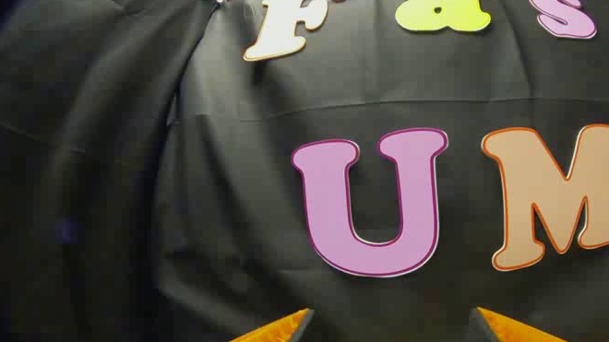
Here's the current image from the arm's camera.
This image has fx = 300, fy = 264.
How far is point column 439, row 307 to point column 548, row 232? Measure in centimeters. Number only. 26.9
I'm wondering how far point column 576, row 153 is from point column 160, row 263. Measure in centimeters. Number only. 100.2
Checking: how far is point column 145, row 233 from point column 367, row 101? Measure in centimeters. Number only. 65.6
